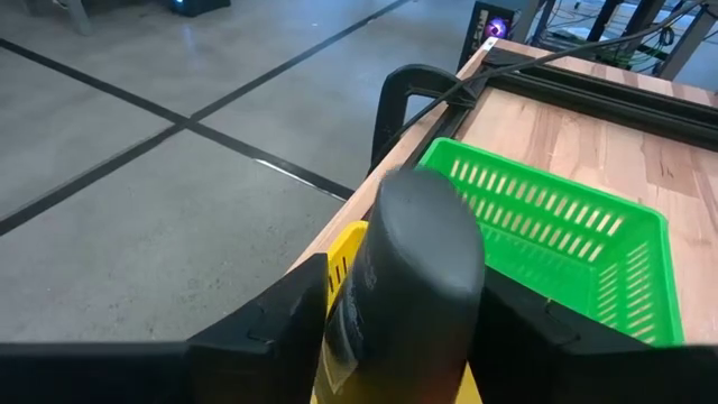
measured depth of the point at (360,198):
28.7 cm
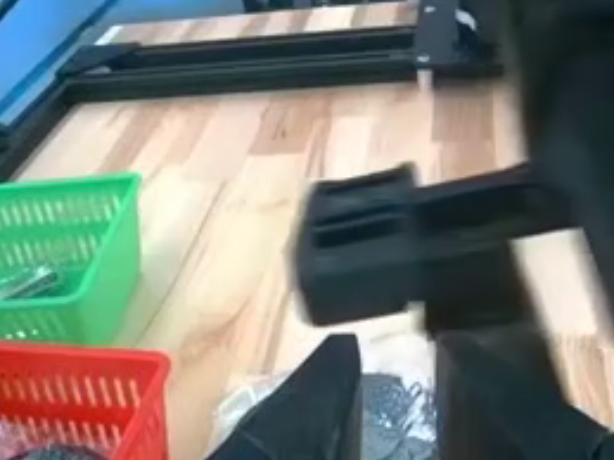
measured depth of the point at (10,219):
46.9 cm
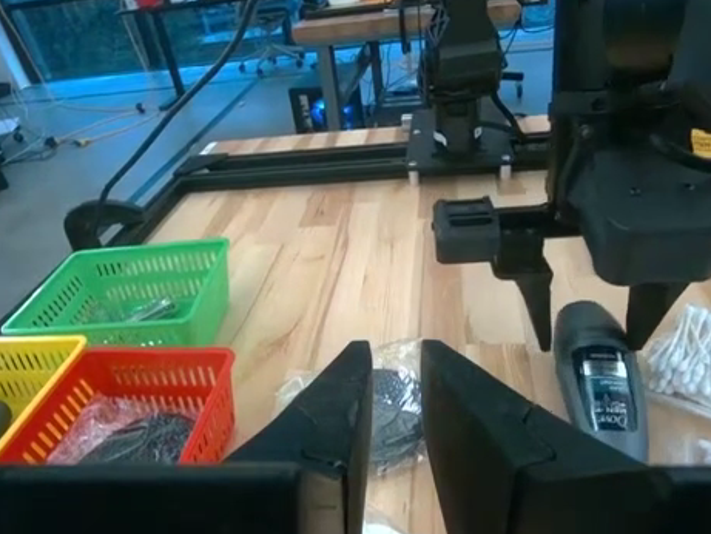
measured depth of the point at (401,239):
50.7 cm
